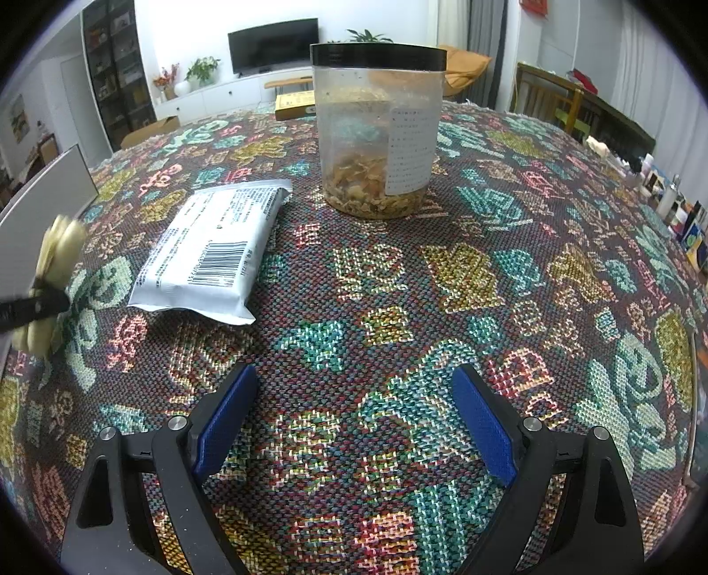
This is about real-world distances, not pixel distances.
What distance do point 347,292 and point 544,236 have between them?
17.3 centimetres

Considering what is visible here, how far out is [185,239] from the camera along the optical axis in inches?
5.55

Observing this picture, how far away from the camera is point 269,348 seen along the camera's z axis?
127 mm

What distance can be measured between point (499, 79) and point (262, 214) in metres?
2.616

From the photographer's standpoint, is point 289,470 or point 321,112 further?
point 321,112

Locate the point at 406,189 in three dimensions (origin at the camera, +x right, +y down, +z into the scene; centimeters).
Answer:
(3.8, -6.9, 17.1)

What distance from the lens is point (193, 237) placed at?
14.2 centimetres

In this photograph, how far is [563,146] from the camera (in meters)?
0.367

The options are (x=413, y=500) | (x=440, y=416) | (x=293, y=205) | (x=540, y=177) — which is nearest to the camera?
(x=413, y=500)

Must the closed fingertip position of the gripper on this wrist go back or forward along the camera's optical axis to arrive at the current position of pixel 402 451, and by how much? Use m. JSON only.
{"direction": "back", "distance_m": 0.031}

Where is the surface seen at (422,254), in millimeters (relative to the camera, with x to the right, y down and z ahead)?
(45, -24, 166)

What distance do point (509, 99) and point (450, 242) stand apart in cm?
246.4

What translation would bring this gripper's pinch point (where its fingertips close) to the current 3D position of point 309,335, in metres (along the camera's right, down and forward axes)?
(-0.021, -0.016, 0.002)

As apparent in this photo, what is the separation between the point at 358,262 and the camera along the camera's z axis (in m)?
0.161

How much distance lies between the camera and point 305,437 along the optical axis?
102 mm

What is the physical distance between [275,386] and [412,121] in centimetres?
15.7

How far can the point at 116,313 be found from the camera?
0.449ft

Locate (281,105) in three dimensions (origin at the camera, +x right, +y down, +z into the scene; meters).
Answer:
(-0.106, -0.289, 0.340)

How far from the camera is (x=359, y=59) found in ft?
0.336

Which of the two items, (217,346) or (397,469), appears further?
(217,346)

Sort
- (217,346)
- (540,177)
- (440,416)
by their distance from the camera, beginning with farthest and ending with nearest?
1. (540,177)
2. (217,346)
3. (440,416)

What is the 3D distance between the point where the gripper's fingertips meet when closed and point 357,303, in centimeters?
3.4

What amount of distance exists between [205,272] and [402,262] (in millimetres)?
110

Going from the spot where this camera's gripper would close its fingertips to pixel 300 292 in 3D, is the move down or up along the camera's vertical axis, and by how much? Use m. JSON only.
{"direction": "up", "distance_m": 0.037}

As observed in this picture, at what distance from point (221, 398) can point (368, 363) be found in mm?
67

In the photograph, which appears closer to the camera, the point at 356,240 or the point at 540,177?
the point at 356,240

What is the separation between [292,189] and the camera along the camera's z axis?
0.691 feet
